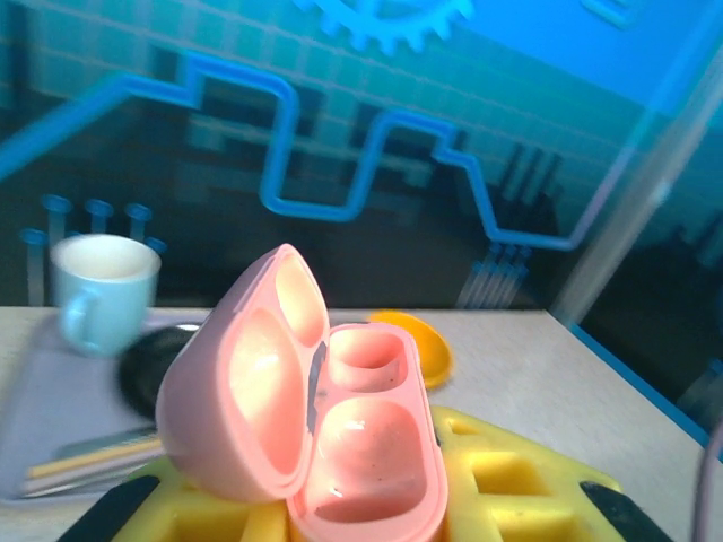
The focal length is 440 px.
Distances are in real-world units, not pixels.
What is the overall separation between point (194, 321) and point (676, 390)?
0.78m

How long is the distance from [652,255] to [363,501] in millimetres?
893

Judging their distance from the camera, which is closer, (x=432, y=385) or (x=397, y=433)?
(x=397, y=433)

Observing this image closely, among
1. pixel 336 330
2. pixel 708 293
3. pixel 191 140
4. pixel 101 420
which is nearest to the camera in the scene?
pixel 336 330

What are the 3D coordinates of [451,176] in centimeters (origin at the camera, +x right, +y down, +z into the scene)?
(12.7, -13.2, 62.0)

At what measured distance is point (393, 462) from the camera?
0.07m

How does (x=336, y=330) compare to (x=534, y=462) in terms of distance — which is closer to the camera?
(x=534, y=462)

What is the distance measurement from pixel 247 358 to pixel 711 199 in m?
0.88

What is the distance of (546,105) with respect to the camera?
0.62 metres

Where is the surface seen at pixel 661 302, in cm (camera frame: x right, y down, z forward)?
(52.8, 5.6, 76.7)

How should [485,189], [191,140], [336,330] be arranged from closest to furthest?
1. [336,330]
2. [191,140]
3. [485,189]

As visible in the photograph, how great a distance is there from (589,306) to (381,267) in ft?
1.61

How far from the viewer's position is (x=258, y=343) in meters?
0.07

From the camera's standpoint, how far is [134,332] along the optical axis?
44.9 cm

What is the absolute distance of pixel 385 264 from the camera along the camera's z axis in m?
0.66

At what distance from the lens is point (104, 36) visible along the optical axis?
1.246 ft

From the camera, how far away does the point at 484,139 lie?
60.8 centimetres

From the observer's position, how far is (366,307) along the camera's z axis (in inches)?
27.10

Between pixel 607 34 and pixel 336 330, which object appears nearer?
pixel 336 330

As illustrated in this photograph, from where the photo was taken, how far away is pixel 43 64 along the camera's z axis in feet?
1.23

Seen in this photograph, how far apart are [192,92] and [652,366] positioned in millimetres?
841

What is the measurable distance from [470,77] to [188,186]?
1.201ft

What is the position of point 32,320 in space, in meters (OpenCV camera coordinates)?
(-0.345, 0.052, 0.456)
